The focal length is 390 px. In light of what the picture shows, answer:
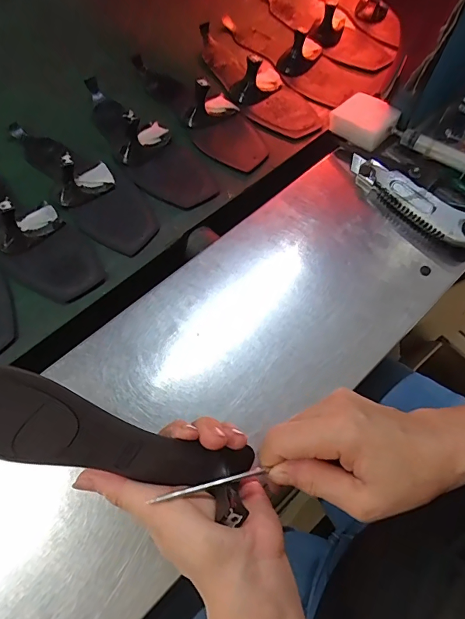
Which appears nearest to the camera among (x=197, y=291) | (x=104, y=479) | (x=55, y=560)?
(x=104, y=479)

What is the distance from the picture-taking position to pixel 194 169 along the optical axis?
0.47m

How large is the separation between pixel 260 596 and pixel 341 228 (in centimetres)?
33.6

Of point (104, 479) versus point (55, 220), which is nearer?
point (104, 479)

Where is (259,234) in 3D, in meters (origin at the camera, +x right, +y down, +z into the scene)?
(0.028, -0.079, 0.414)

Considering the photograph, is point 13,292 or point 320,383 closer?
point 320,383

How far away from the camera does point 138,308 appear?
14.64 inches

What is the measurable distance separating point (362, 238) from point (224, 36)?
40.9cm

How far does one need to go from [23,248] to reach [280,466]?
13.37 inches

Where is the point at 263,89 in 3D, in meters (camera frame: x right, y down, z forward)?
(0.040, -0.290, 0.520)

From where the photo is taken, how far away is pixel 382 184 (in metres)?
0.43

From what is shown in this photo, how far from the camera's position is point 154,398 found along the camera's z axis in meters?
0.33

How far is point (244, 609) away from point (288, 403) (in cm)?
15.6

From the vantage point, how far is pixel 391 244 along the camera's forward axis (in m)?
0.41

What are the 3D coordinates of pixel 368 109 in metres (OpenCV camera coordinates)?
(0.159, -0.234, 0.461)

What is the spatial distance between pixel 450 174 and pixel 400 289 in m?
0.16

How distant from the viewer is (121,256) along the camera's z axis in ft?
1.37

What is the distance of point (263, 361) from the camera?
13.87 inches

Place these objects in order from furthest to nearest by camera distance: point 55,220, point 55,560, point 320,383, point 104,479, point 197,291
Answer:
point 55,220, point 197,291, point 320,383, point 55,560, point 104,479

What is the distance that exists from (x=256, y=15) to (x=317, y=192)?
0.37m

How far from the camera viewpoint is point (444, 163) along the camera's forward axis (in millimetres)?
442

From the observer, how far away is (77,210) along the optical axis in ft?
1.43

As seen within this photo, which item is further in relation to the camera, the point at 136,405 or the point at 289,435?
the point at 136,405
